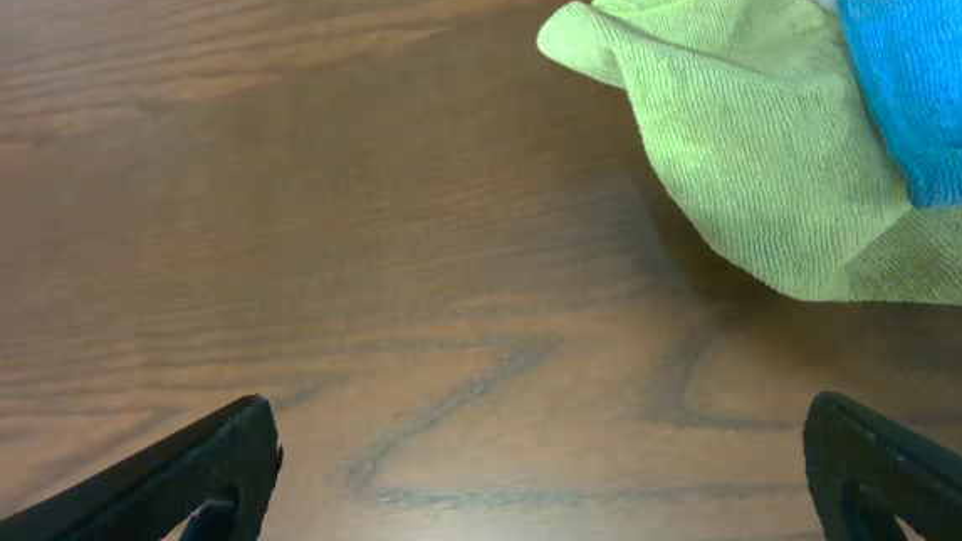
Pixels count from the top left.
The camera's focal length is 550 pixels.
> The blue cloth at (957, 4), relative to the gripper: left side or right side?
right
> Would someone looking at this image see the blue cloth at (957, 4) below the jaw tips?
no
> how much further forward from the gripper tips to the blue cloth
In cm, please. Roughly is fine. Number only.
14
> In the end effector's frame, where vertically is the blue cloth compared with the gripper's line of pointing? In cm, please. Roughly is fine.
up: 7
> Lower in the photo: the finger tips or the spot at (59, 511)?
the spot at (59, 511)
